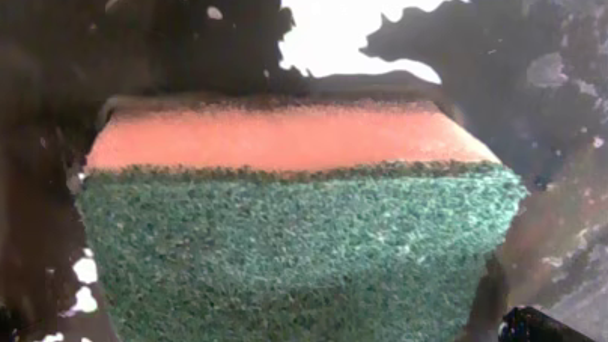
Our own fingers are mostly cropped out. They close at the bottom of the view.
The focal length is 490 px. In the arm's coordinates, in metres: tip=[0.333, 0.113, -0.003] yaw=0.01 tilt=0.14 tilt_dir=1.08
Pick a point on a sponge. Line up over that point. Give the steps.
Sponge: at (297, 222)
Where the gripper would land: (258, 329)
Gap right in the image ≈ 0.004 m
Gap up in the image ≈ 0.033 m
Image right, in the arm's axes = (cos(yaw), sin(yaw)) = (cos(0.01), sin(0.01)) = (1.000, 0.010)
Image up, in the arm's axes = (-sin(yaw), cos(yaw)) = (-0.010, 1.000)
Move = gap right · image right + gap up · image up = 0.004 · (1.000, 0.010) + 0.033 · (-0.010, 1.000) = (0.004, 0.033) m
Goal = tip + move = (0.333, 0.113) + (0.004, 0.033) = (0.337, 0.146) m
Distance to move = √(0.004² + 0.033²) = 0.033 m
Already lined up (within 0.02 m)? 0.033 ≥ 0.02, so no
